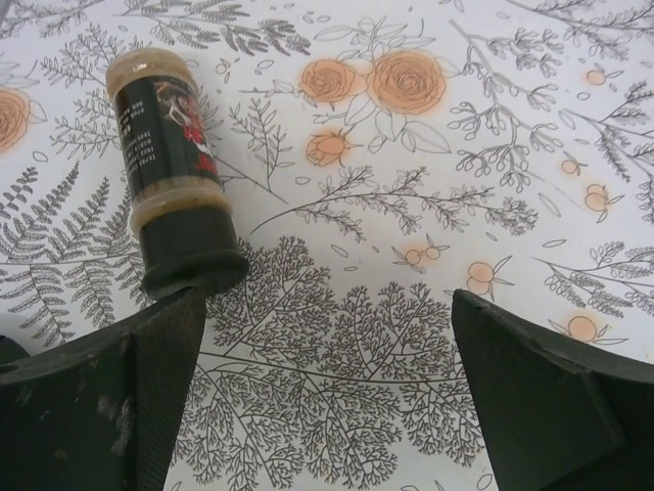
Gripper aimed at the small dark spice jar at pixel <169, 184>, within 3 cm? Reply YES or NO.
Answer:
NO
From the tips of the fingers, how far forward along the approach axis is the small dark spice jar at pixel <169, 184>?
Answer:
3.5 cm
